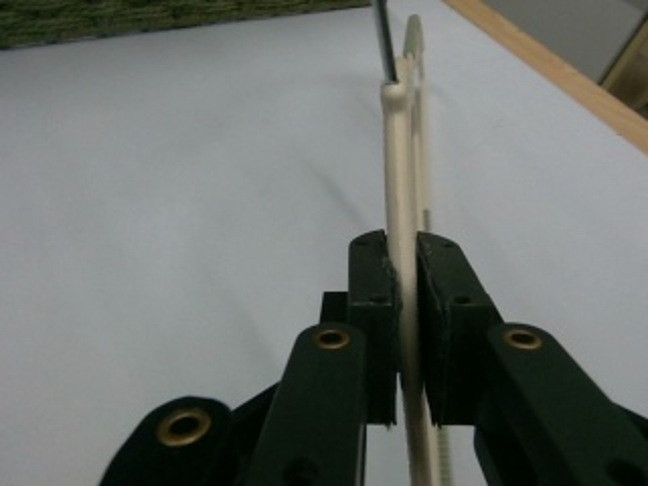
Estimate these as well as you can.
- measured depth of the spot at column 199, row 140 (inches): 9.9
- depth to the spot at column 19, row 23 (inches): 10.6
- camera depth of the spot at column 138, row 325 (inches): 7.2
- the spot at column 355, row 100 depth (inches): 11.7
- camera range to the spot at column 225, row 144 (inches): 10.0
- measured depth of the spot at column 537, row 53 (inches): 16.8
- distance between the spot at column 199, row 140 and the spot at column 292, row 102 (inches): 2.7
